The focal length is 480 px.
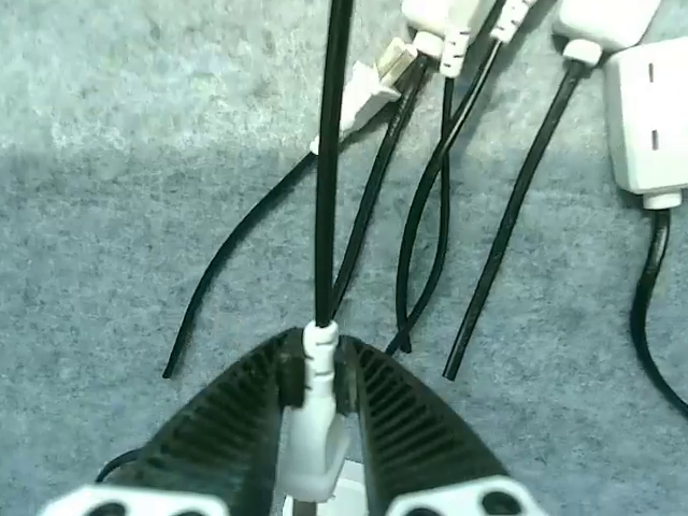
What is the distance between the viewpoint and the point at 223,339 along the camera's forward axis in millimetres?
221

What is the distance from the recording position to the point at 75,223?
21.7 centimetres

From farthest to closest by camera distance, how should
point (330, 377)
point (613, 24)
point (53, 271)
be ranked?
point (53, 271), point (613, 24), point (330, 377)

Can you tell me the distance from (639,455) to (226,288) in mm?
192

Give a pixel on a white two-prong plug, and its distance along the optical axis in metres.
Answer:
(313,431), 0.117 metres

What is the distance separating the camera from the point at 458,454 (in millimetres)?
86

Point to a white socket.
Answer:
(347, 481)

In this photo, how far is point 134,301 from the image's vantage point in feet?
0.728

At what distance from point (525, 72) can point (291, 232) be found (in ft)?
0.359

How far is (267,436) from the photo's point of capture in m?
0.092

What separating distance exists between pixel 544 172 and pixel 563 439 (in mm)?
115

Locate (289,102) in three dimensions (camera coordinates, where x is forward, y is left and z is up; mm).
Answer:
(193, 26, 62)

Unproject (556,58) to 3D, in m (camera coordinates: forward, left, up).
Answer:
(0.177, -0.073, 0.073)

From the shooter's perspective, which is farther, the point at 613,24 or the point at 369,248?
the point at 369,248

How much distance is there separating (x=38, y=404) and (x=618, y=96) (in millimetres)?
289

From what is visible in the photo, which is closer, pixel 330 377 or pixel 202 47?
pixel 330 377

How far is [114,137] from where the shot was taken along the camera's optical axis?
20.6cm

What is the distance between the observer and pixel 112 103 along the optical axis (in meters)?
0.203

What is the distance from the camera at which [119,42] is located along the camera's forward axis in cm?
19.7
